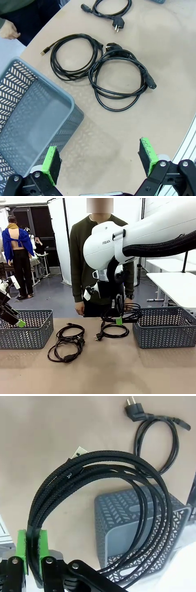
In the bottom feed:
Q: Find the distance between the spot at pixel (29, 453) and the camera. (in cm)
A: 29.8 centimetres
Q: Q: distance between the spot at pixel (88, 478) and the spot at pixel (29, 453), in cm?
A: 22.4 centimetres
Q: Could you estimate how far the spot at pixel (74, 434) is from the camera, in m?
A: 0.303 metres
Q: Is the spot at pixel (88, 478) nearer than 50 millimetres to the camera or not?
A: No
